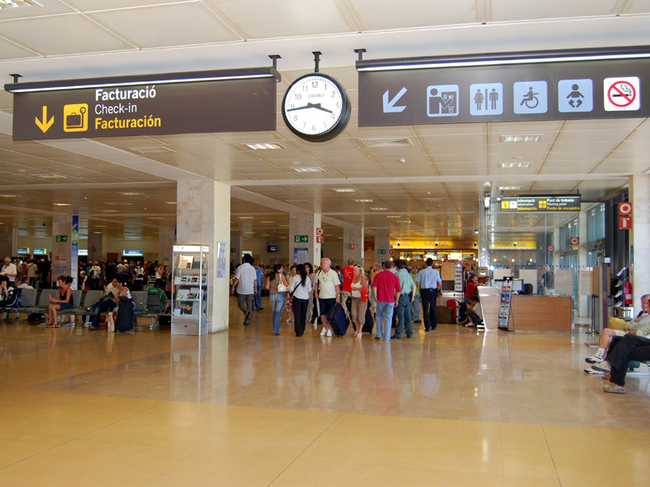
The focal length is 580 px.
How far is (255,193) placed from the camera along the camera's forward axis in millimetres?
15108

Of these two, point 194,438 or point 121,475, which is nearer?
point 121,475

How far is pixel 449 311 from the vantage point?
14799mm

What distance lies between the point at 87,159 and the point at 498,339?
8449 millimetres

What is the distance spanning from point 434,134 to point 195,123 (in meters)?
4.10

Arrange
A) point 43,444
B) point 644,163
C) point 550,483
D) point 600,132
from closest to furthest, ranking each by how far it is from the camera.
point 550,483
point 43,444
point 600,132
point 644,163

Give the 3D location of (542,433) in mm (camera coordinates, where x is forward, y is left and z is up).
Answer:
(4947, -1845, -1608)

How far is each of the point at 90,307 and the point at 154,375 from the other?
646cm

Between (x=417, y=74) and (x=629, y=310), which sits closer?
(x=417, y=74)

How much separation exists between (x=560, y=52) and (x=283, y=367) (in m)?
5.51

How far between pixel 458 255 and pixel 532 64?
134ft

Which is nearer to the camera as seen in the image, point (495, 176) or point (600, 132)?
point (600, 132)

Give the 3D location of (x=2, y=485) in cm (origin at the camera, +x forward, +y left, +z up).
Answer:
(370, 205, -154)

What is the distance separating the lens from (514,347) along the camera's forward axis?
10.4 meters

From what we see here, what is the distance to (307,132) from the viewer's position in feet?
14.4

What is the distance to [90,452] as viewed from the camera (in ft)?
14.3

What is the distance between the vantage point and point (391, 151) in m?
9.22

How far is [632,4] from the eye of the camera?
3.87m

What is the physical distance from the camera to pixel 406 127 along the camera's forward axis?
7532mm

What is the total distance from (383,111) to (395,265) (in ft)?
26.3

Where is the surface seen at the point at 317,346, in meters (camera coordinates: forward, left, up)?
(10.22, 0.13, -1.81)

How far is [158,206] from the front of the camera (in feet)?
62.0

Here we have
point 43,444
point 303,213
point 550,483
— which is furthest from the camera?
point 303,213
